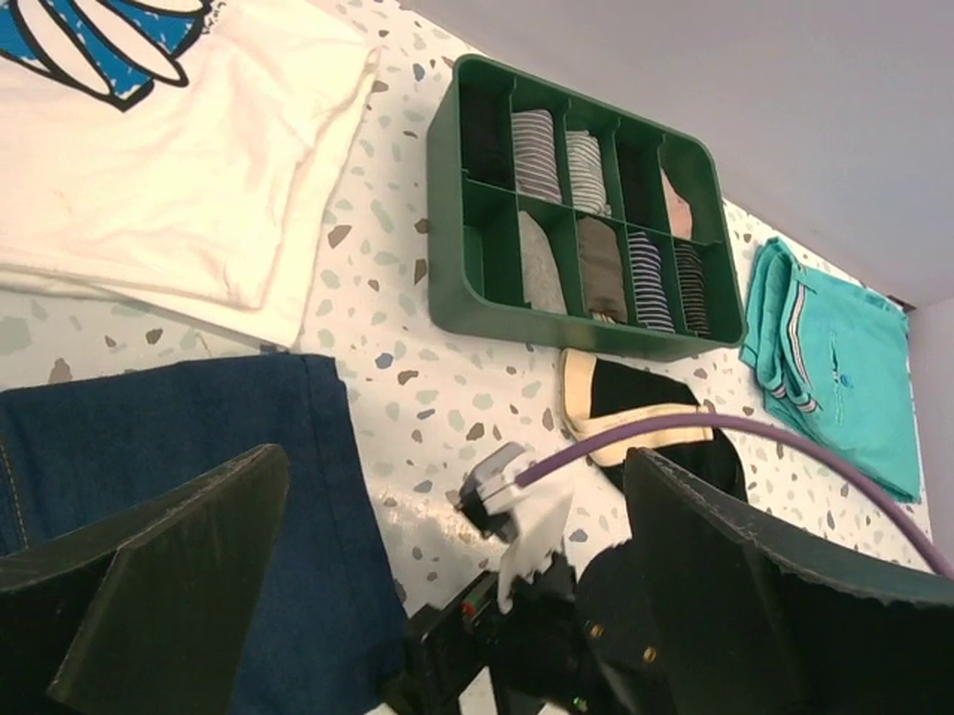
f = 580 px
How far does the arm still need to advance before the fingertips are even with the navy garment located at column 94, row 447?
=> About 0.109 m
